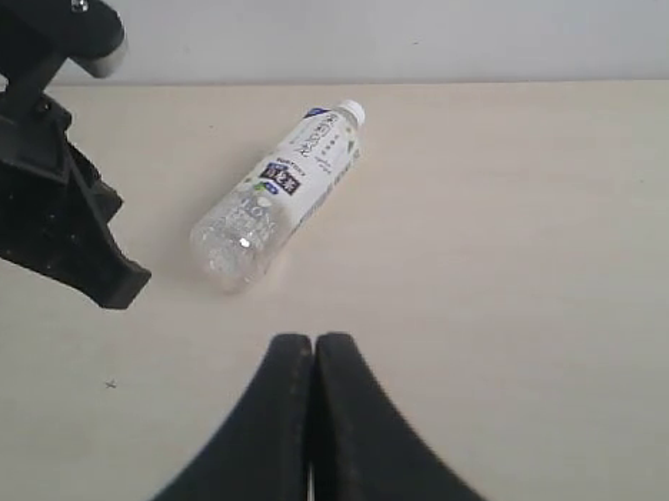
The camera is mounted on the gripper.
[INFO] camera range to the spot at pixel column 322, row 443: 0.099 meters
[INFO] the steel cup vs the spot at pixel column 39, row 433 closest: no steel cup in view
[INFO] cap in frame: YES
